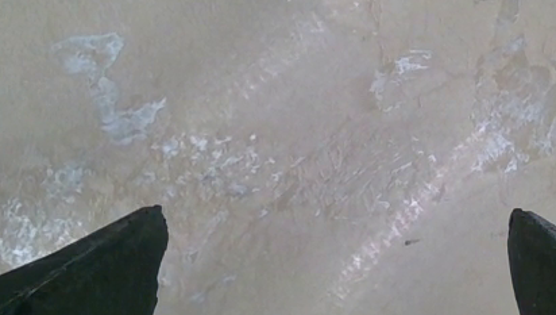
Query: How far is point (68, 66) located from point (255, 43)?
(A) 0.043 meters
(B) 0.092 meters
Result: B
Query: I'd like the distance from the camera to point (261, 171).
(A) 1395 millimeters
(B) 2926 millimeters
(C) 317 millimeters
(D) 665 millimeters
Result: C
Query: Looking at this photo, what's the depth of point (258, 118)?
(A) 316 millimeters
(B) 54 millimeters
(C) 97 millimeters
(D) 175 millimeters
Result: A
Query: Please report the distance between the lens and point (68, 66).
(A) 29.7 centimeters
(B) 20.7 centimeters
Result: A
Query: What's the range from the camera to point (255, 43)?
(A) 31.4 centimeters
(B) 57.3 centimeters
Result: A
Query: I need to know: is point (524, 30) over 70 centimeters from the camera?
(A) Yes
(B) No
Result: B
